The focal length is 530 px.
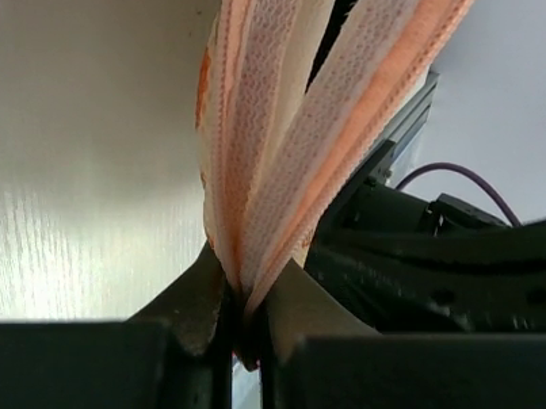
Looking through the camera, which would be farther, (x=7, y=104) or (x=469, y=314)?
(x=469, y=314)

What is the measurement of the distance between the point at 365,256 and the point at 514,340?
197mm

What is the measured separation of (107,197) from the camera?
178 millimetres

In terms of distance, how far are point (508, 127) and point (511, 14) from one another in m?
0.147

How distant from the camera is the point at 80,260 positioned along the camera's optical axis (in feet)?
0.585

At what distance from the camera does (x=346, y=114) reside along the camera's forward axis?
0.091 metres

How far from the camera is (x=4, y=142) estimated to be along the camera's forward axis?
0.431 feet

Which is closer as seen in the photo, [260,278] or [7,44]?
[260,278]

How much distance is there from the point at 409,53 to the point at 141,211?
0.137 meters

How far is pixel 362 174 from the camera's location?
1.602 feet

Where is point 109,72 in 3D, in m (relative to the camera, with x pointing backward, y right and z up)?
(-0.155, -0.049, 0.040)

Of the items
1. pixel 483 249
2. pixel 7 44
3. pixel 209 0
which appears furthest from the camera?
pixel 483 249

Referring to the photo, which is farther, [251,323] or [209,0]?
[209,0]

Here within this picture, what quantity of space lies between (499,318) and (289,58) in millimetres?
140

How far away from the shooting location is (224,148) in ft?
0.342

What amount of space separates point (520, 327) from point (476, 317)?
0.052ft

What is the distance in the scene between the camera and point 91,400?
0.105 feet

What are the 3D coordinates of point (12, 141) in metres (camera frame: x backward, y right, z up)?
(-0.133, -0.067, 0.016)

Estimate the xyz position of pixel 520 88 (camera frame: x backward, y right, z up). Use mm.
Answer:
(-668, 311, 146)

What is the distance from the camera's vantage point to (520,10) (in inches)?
24.53

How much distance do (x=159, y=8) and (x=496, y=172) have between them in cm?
66.9

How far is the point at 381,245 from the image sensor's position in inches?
9.18

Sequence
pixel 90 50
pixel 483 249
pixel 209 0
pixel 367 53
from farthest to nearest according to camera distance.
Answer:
pixel 483 249
pixel 209 0
pixel 90 50
pixel 367 53
